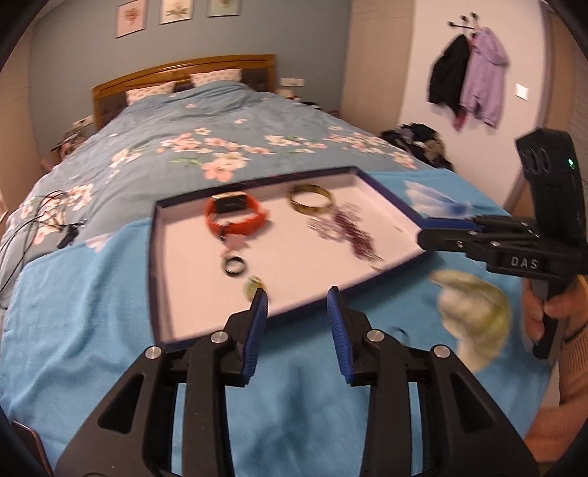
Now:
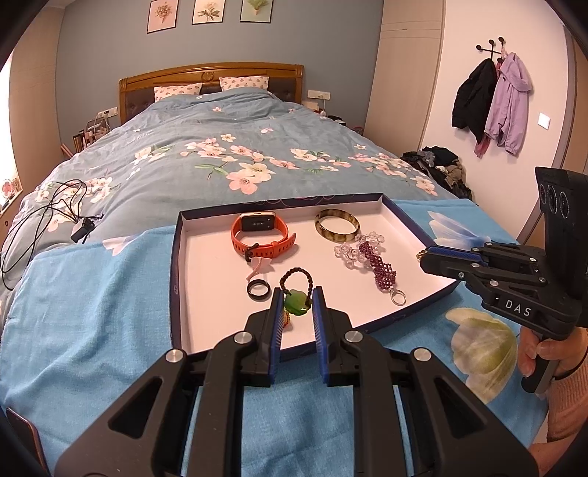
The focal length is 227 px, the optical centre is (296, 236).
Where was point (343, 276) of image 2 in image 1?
[319, 246]
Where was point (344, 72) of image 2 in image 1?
[316, 57]
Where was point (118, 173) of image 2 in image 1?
[97, 178]
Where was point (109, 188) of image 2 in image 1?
[90, 194]
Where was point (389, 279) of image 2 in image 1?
[366, 246]
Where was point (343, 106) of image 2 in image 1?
[317, 91]
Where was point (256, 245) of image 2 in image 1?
[230, 224]
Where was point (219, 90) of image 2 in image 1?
[192, 86]
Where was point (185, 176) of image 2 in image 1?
[161, 171]
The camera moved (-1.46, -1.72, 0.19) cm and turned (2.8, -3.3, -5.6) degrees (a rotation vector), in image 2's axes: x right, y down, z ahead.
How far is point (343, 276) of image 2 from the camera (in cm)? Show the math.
Same point in image 1: (319, 246)
Lens distortion: small
Corrected for the turn = (319, 246) rotated by (-2.8, 3.3, 5.6) degrees = (331, 260)
Disparity in y = 260 − 276 = -16 px
Pixels from centre = 260 − 236 = 24 px
Depth = (focal length × move down − pixels from centre × move ahead) / disparity = (227 × (-1.72) − 24 × 0.19) / (-16) = (-390.44 − 4.56) / (-16) = -395 / (-16) = 24.7 cm
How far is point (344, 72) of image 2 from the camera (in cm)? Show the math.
Same point in image 1: (316, 57)
Lens distortion: too large to triangulate
Depth ≈ 194.0 cm
